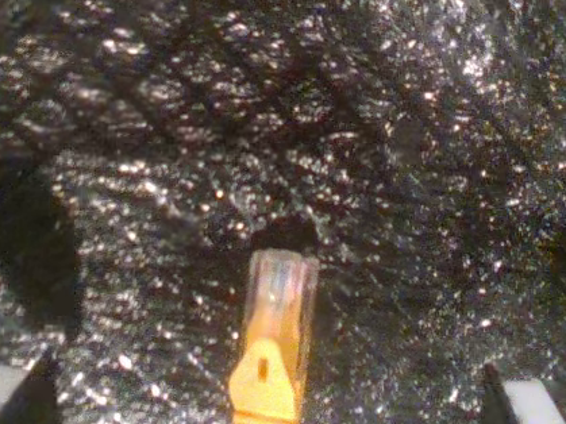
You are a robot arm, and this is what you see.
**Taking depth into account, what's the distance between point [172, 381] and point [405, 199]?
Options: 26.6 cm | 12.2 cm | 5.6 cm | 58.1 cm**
5.6 cm

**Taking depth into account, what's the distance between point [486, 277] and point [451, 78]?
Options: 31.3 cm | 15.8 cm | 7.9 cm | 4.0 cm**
4.0 cm

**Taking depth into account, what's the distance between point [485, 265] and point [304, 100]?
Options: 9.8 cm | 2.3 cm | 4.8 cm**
4.8 cm

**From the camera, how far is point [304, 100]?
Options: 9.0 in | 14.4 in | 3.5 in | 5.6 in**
5.6 in

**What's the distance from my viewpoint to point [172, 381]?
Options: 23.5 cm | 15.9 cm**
15.9 cm

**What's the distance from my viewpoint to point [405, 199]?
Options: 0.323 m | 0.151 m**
0.151 m

